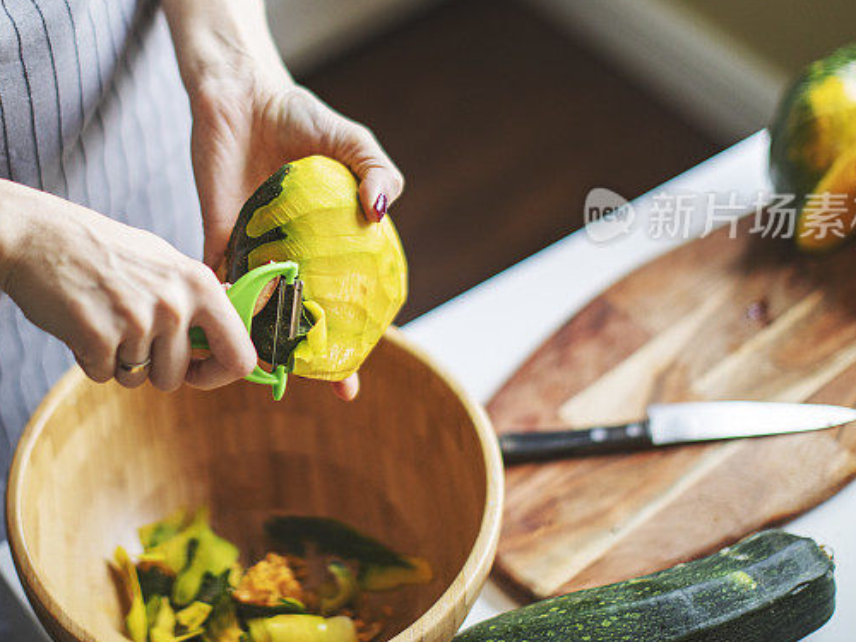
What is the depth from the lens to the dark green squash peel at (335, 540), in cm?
102.0
